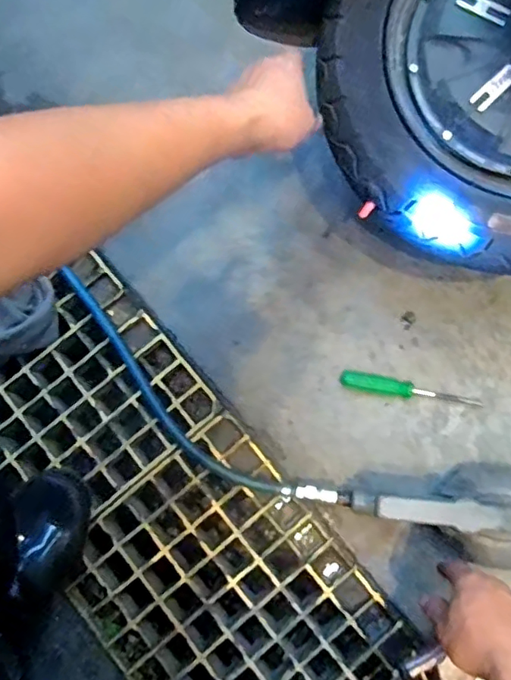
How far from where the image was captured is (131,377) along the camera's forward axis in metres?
0.669

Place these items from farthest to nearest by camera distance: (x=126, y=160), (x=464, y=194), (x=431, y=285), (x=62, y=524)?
(x=431, y=285) → (x=62, y=524) → (x=464, y=194) → (x=126, y=160)

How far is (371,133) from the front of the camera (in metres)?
0.490

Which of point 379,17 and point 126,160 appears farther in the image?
point 379,17

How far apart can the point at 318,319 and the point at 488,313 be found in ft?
0.672

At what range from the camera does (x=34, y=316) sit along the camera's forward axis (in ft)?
2.135

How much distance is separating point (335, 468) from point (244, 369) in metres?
0.158

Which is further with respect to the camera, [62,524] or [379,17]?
[62,524]

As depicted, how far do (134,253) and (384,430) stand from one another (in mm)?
376

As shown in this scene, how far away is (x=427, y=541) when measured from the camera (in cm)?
62.3

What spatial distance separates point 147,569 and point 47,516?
0.131 m

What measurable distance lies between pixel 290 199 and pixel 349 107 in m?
0.209

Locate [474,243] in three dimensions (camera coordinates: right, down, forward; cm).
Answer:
(19.1, -8.4, 47.6)

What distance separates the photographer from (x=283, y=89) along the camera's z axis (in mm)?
447

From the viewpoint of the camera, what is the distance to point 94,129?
0.309 metres

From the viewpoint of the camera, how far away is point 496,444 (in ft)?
2.088

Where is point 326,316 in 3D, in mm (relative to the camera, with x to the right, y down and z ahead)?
(88, -29, 677)

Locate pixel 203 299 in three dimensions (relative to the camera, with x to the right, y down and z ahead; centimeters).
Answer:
(-6.4, -5.0, 67.6)

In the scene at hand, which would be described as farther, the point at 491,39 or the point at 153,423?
the point at 153,423

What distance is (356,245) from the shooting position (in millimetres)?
683

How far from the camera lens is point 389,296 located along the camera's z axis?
676mm

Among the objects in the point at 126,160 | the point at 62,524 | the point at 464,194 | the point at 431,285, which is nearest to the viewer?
the point at 126,160

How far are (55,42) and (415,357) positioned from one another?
639 mm
